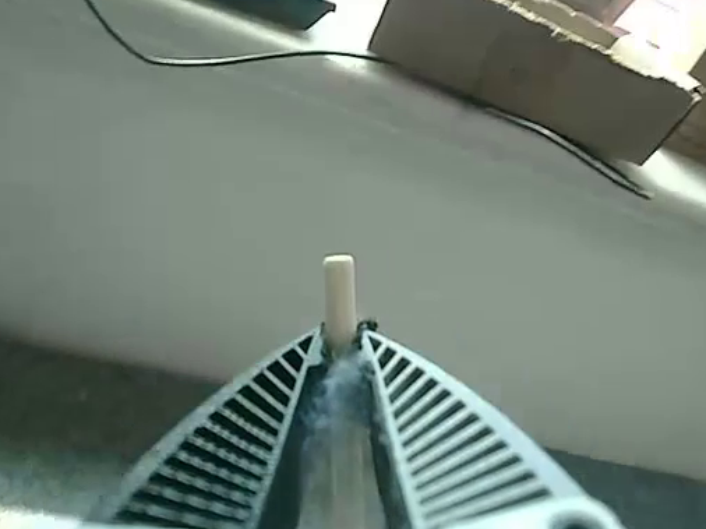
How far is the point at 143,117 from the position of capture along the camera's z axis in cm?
38.9

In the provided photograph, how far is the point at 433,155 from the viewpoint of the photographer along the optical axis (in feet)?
1.292

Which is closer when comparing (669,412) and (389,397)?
(389,397)

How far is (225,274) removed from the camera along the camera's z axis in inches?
18.06

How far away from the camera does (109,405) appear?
0.467m

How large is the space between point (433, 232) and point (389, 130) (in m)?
0.096

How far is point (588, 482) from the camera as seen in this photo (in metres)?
0.580

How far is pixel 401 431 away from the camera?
0.334ft

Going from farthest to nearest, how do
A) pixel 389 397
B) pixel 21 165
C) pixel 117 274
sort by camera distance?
pixel 117 274 > pixel 21 165 > pixel 389 397

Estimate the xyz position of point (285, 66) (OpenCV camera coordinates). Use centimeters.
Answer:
(-3.6, -10.6, 33.6)

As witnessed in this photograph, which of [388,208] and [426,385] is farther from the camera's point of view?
[388,208]

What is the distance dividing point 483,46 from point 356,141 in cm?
9.4

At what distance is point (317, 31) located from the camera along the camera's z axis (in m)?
0.355

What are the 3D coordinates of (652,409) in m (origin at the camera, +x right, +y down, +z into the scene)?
(0.264, 0.128, 0.554)

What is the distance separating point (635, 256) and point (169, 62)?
33.3cm

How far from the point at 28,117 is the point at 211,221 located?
126mm

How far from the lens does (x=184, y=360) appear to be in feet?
1.663

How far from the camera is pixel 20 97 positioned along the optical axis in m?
0.382

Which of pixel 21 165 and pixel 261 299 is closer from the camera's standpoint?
pixel 21 165

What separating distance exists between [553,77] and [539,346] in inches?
9.25

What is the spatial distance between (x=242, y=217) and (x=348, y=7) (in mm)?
155

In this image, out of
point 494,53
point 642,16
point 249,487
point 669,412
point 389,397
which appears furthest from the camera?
point 642,16

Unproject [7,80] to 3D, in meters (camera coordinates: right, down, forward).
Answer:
(-0.204, -0.109, 0.377)
